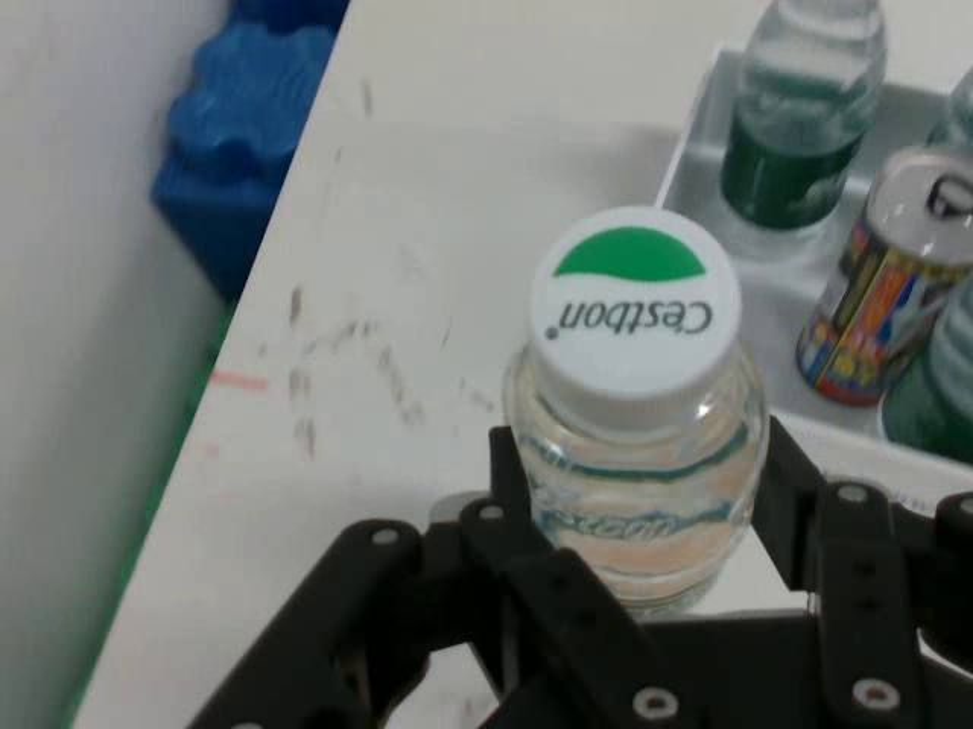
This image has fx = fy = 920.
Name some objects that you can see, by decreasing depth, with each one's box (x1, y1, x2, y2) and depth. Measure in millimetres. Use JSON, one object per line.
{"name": "white tray", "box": [657, 49, 944, 439], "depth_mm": 488}
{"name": "colorful metal can", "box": [797, 147, 973, 406], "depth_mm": 344}

